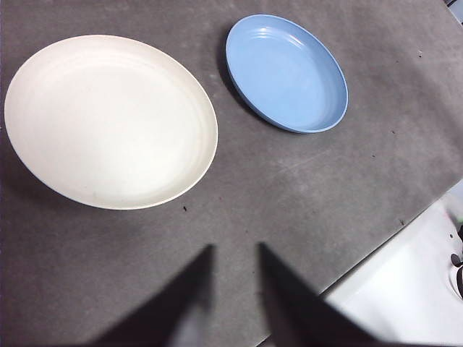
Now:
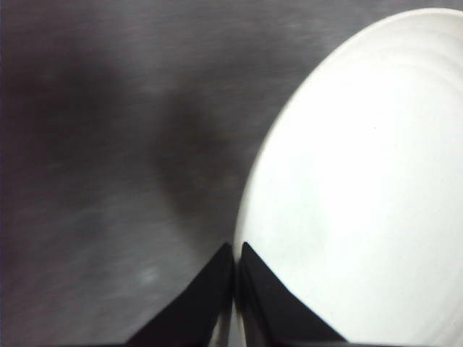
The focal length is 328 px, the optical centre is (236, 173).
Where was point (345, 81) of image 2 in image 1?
out of view
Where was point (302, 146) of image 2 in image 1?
out of view
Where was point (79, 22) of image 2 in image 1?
out of view
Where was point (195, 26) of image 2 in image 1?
out of view
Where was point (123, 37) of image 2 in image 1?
out of view
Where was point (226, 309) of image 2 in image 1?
on the gripper
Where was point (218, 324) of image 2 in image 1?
on the gripper
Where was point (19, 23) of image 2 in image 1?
out of view
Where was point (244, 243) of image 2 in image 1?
on the gripper
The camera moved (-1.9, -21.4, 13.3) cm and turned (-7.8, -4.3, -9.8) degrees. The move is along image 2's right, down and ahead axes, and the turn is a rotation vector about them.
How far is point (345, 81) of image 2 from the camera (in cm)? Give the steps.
In image 1: out of view, so can't triangulate
Estimated depth ~ 13.8 cm
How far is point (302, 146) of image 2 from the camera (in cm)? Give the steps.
In image 1: out of view, so can't triangulate
Estimated depth ~ 13.7 cm
